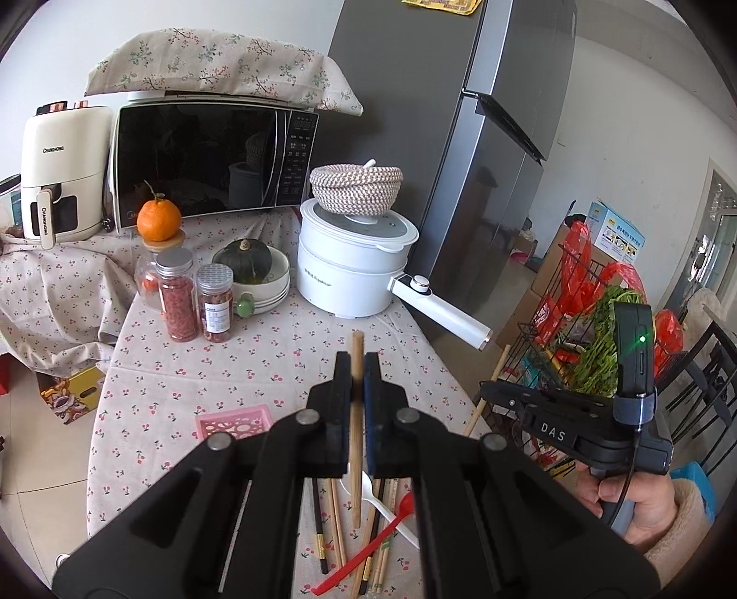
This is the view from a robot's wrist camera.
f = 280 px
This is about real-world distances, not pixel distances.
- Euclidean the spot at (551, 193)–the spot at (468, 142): 2413 mm
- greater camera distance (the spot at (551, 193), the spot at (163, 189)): the spot at (551, 193)
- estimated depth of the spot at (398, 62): 564 mm
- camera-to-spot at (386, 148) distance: 675 mm
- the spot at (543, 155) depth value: 895 mm
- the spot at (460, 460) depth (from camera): 63 mm
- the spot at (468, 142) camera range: 520 mm
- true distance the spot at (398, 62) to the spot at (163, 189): 646 mm
